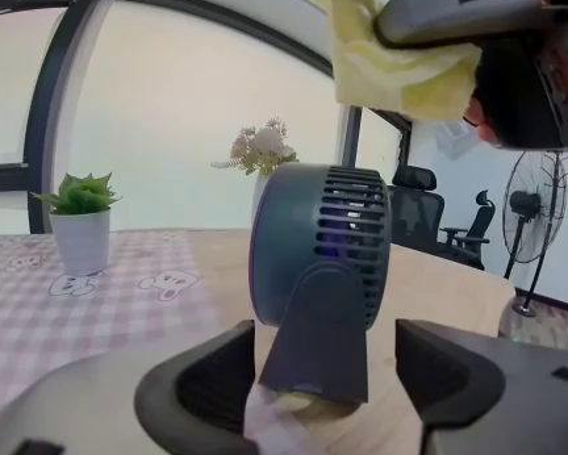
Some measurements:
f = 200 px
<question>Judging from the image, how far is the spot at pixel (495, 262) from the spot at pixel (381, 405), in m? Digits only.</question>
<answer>2.825</answer>
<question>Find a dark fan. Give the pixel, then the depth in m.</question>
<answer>(318, 236), 0.114 m</answer>
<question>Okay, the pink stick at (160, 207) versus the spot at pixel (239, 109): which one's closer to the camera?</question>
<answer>Not visible</answer>
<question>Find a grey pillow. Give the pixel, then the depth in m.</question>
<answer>Not in view</answer>
